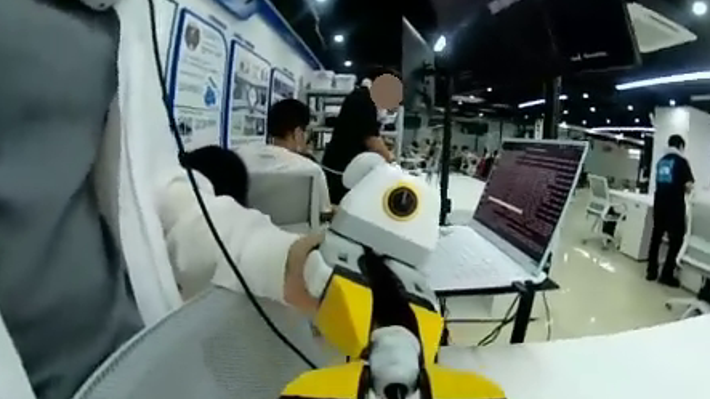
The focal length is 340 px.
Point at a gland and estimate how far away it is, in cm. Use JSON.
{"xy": [391, 354], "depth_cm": 11.9}
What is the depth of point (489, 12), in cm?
60.9
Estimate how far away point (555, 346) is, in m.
0.583
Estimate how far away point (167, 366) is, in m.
0.187
